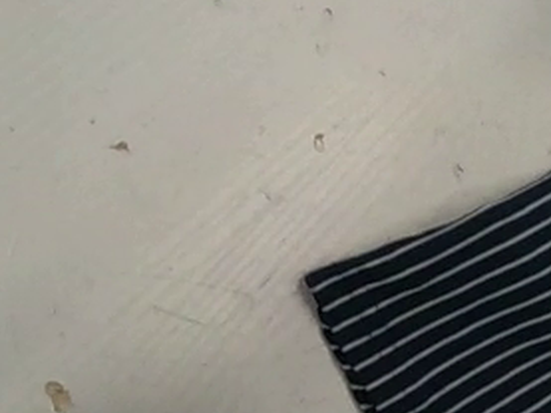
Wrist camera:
(1) How far is the spot at (x=466, y=108) from me, looking through this camera in inches? Just the number.
Solution: 9.8
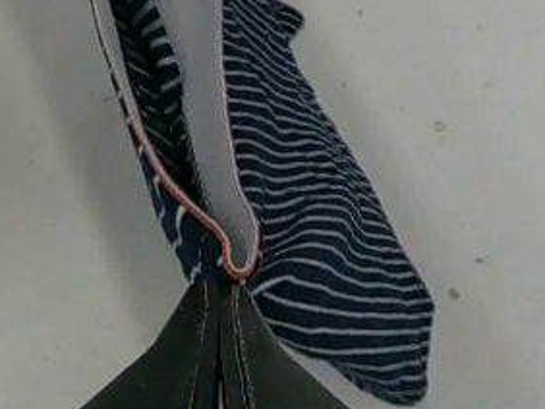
(2) How far is the spot at (x=360, y=54) from me, looking through this camera in inches? Just the number.
Solution: 20.1
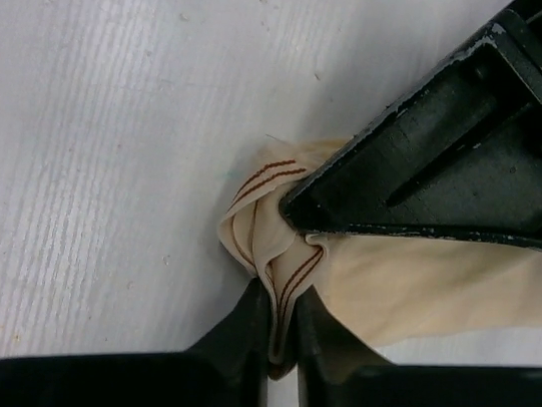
(3) How far is the spot at (x=472, y=265) from me, looking through this camera in inches? Just the number.
Solution: 6.5
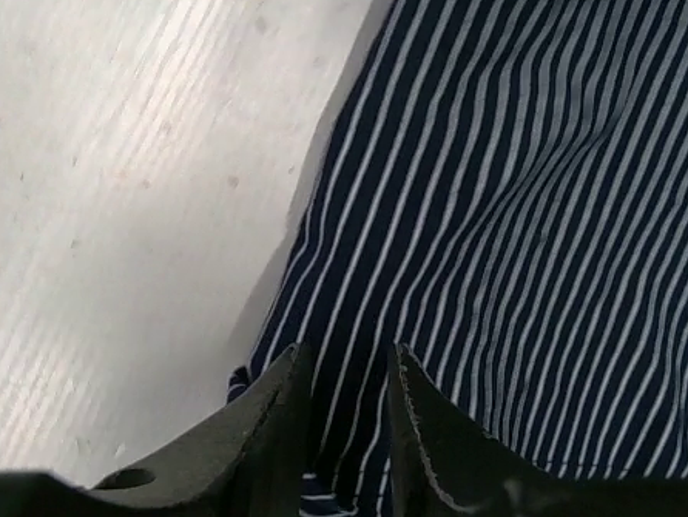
(4) How far is the spot at (x=31, y=168) from me, looking through this camera in inches? Just the number.
Solution: 6.1
